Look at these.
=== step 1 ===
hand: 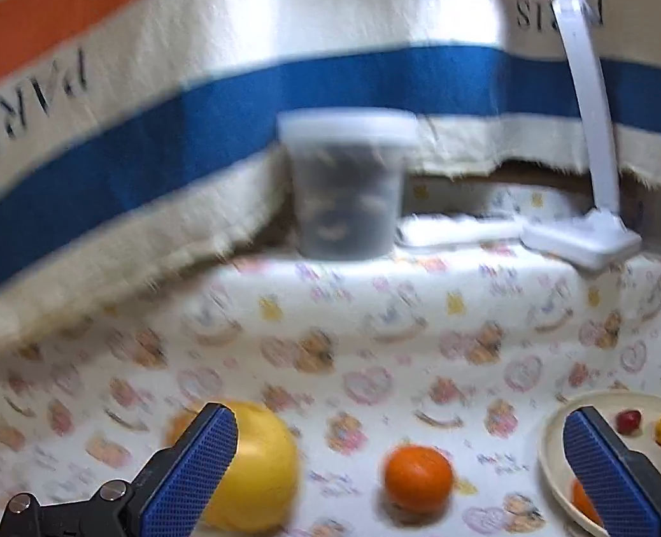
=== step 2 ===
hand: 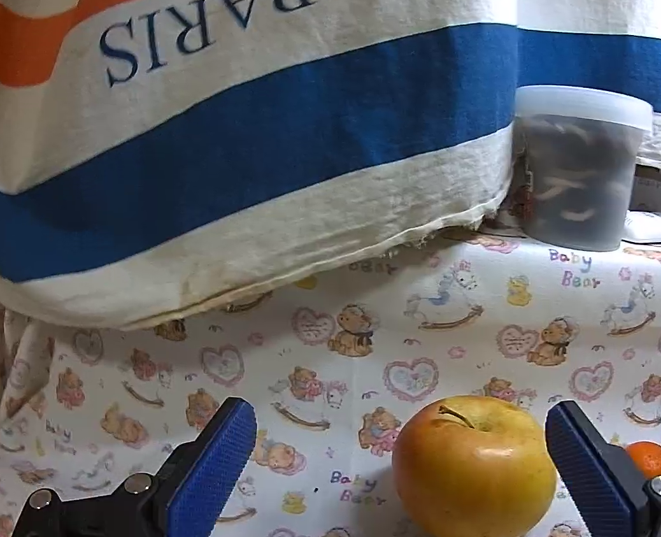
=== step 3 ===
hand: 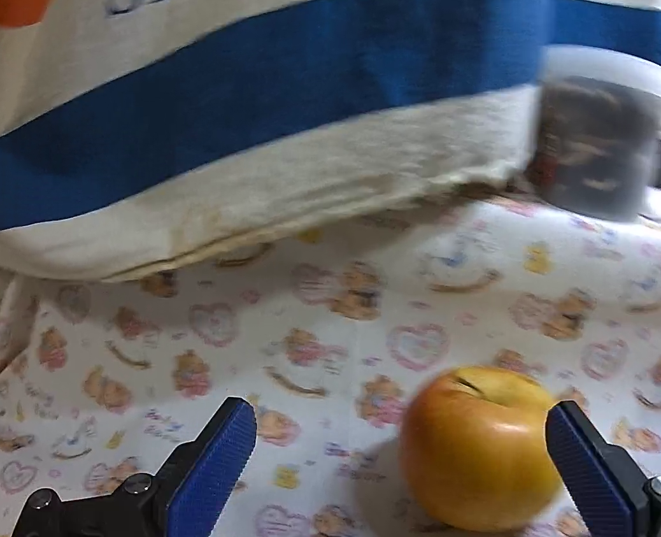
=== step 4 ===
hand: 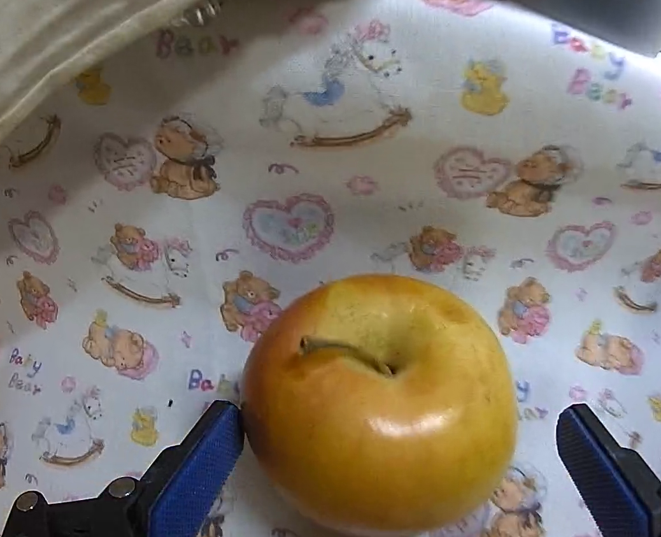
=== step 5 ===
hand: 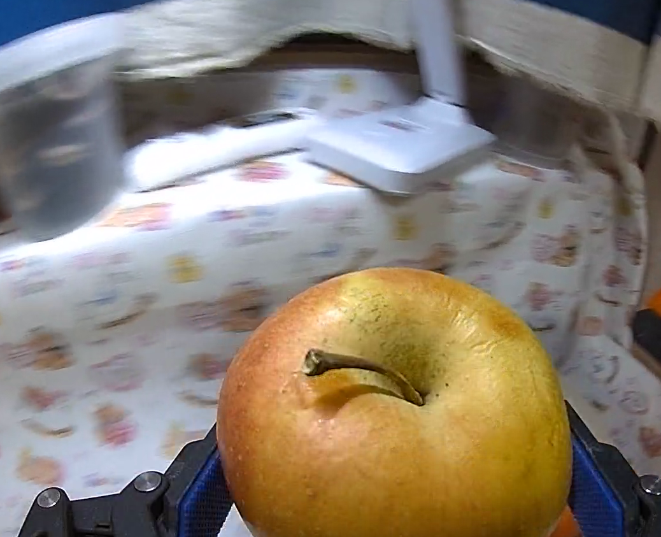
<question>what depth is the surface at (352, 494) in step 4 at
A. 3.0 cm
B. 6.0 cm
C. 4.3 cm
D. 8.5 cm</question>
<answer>D.</answer>
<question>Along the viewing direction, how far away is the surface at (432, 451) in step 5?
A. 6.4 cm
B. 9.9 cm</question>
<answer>A.</answer>
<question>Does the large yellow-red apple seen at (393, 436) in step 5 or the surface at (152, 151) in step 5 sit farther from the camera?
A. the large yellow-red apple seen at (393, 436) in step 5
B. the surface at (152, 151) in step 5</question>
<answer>B.</answer>
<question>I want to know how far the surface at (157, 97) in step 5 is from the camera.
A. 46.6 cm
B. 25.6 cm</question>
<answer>B.</answer>
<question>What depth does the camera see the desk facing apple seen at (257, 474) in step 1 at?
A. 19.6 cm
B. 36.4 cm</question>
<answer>A.</answer>
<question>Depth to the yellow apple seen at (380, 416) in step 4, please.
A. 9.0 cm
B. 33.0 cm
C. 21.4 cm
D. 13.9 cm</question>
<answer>A.</answer>
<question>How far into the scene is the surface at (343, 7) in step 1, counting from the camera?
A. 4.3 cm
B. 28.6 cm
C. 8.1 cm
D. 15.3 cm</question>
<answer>B.</answer>
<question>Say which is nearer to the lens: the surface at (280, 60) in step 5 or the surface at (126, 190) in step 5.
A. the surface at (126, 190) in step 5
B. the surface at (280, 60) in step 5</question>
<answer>A.</answer>
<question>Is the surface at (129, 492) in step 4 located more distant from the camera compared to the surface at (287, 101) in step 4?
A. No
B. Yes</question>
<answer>A.</answer>
